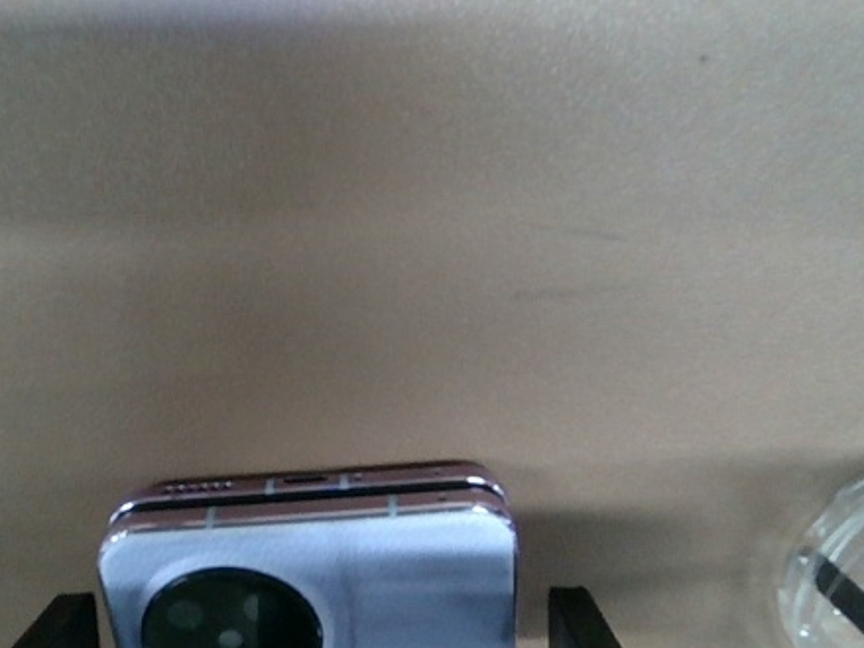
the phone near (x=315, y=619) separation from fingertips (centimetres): 3.1
